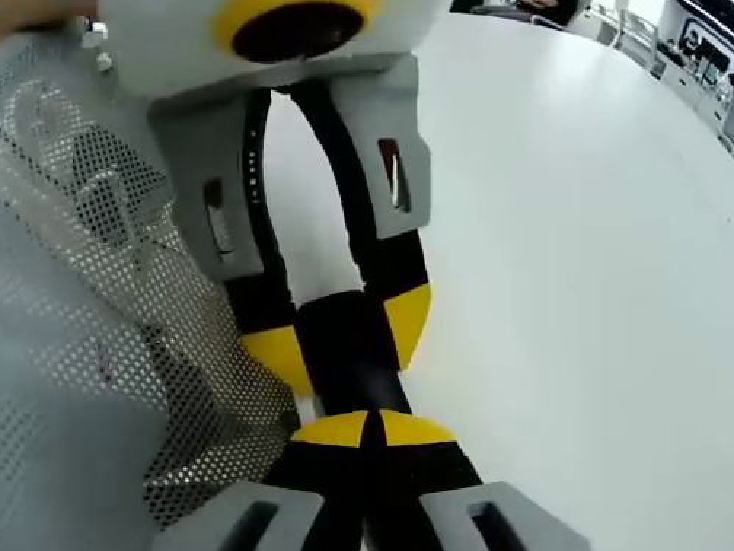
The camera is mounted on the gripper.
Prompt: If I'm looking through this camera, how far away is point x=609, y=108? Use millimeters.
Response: 306 mm

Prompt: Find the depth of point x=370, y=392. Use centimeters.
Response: 12.7 cm

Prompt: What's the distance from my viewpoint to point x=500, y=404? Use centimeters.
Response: 14.2 cm

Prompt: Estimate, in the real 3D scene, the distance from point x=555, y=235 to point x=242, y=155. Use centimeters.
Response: 20.8 cm

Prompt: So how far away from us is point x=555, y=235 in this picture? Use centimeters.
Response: 19.2 cm

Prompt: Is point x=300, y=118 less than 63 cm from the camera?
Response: yes

